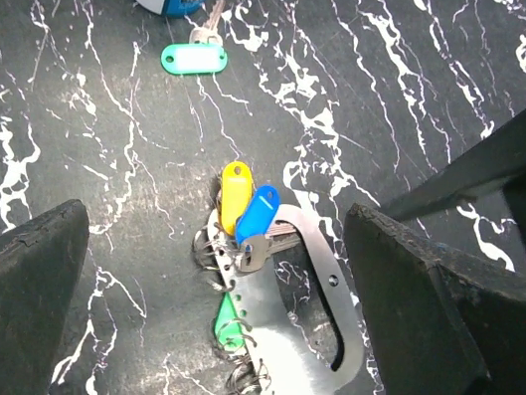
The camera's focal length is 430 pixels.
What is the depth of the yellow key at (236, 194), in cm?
28.9
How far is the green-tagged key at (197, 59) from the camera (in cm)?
31.8
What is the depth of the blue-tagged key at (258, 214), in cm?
27.2
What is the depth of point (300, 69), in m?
0.343
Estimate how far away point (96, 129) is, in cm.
28.5
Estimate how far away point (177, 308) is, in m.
0.268
